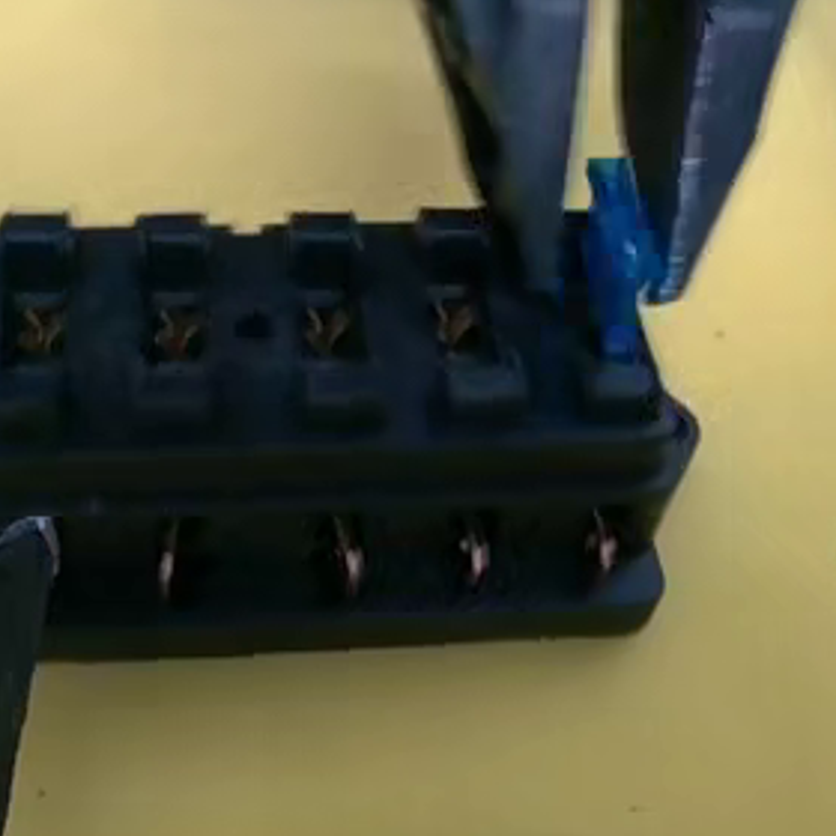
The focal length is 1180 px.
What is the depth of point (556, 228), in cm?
13.2
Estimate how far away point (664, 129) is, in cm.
13.2
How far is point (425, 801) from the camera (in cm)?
13.1
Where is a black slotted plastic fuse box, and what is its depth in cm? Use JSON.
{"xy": [320, 431], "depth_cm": 12.5}
